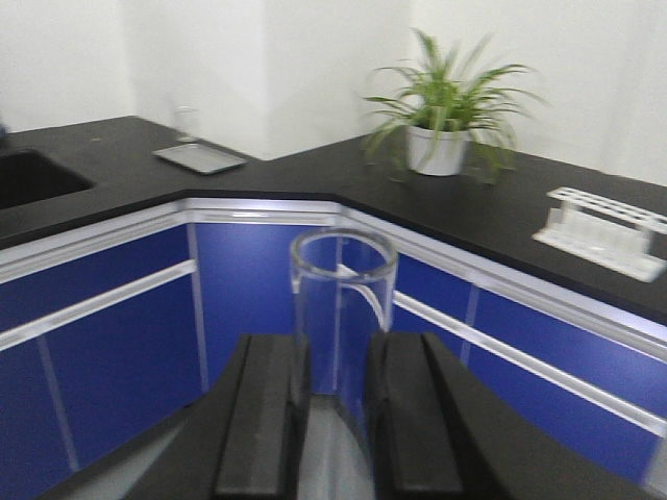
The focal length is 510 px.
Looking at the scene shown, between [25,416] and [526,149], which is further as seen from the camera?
[526,149]

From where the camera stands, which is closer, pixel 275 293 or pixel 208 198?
pixel 208 198

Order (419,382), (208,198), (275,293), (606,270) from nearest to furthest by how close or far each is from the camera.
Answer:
1. (419,382)
2. (606,270)
3. (208,198)
4. (275,293)

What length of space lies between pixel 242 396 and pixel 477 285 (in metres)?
1.068

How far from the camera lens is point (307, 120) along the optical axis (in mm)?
1540

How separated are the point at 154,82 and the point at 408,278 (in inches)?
43.11

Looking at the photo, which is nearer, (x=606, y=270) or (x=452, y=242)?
(x=606, y=270)

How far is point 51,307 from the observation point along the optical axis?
111.3 cm

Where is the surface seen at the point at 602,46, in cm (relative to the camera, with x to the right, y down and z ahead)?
(74.8, -52.4, 143.9)

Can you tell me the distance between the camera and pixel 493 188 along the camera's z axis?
4.440 ft

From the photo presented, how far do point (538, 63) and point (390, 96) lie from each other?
49.2 centimetres

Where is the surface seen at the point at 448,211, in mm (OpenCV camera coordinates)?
(267, -52, 1193)

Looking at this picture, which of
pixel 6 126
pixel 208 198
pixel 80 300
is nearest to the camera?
pixel 80 300

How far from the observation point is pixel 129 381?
4.387 ft

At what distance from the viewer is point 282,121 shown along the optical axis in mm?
1464

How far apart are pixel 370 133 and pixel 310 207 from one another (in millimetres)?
597

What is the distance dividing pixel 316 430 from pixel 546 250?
1.029 metres

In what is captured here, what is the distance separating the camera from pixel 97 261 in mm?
1164

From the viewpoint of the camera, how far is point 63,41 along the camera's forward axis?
162.2 centimetres

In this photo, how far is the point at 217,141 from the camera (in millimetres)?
1581

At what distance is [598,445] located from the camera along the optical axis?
102.9 cm

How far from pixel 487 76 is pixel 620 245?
62.2 cm

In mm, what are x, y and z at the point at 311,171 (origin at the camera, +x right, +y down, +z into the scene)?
(-61, -173, 1403)
